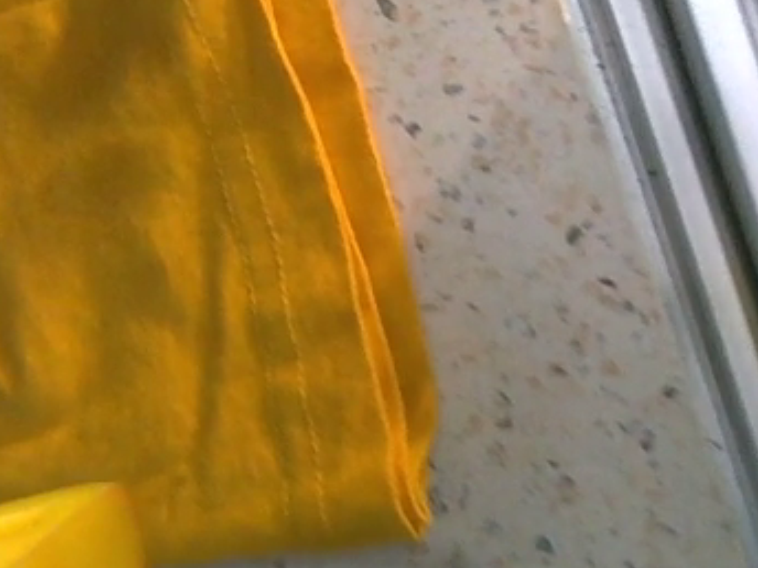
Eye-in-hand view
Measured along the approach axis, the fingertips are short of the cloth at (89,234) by 7.7 cm.
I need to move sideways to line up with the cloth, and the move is 7.9 cm to the left.
